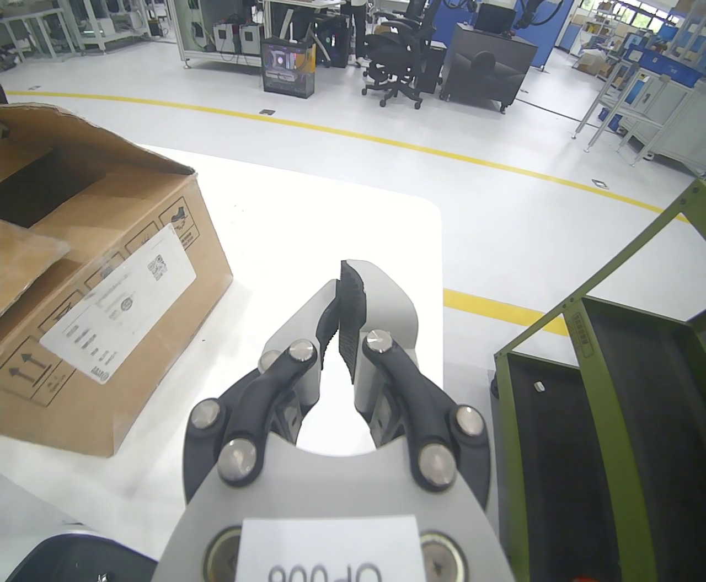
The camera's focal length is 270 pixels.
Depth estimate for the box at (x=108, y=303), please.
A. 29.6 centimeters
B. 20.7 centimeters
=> B.
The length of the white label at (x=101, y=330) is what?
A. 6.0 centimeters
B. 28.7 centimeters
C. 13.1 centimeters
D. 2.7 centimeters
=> C.
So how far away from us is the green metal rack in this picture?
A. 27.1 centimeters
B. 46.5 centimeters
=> B.
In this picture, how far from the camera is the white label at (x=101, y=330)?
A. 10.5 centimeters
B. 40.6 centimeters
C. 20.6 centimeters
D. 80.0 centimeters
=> C.
